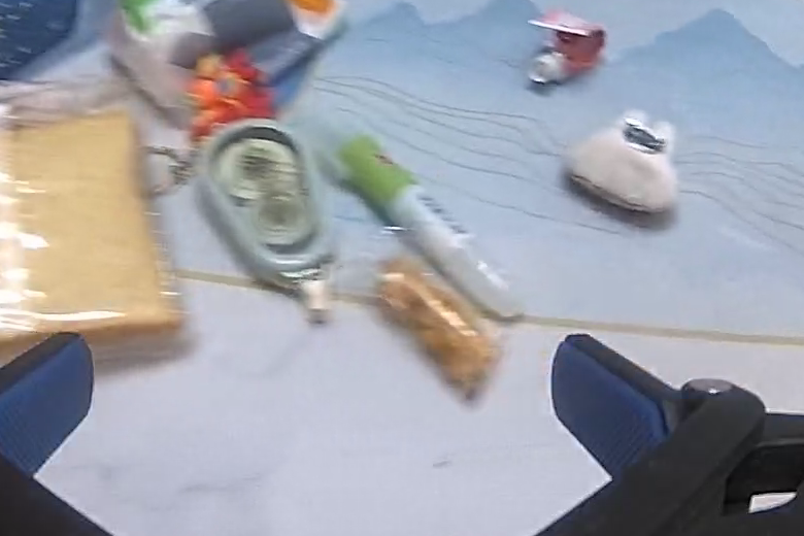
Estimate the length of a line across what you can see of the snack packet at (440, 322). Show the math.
True size ≈ 6.0 cm
Opposite edges: (384, 261), (491, 376)
Size in the image = √((491 - 384)² + (376 - 261)²) = 157 px
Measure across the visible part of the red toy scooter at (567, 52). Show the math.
True size ≈ 3.4 cm
Opposite edges: (566, 81), (570, 14)
Size in the image = √((570 - 566)² + (81 - 14)²) = 67 px
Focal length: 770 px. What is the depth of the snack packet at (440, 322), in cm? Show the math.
Distance = focal length · true size / size in the image = 770 · 6.0 / 157 = 29.4 cm
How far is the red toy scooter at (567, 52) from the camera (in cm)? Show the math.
Distance = focal length · true size / size in the image = 770 · 3.4 / 67 = 39.1 cm
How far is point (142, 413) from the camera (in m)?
0.27
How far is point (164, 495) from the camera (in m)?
0.24
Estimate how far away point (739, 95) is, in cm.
37.8
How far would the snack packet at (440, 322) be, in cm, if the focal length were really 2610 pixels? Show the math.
Distance = focal length · true size / size in the image = 2610 · 6.0 / 157 = 99.7 cm
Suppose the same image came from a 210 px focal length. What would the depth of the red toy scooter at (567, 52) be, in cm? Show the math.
Distance = focal length · true size / size in the image = 210 · 3.4 / 67 = 10.7 cm
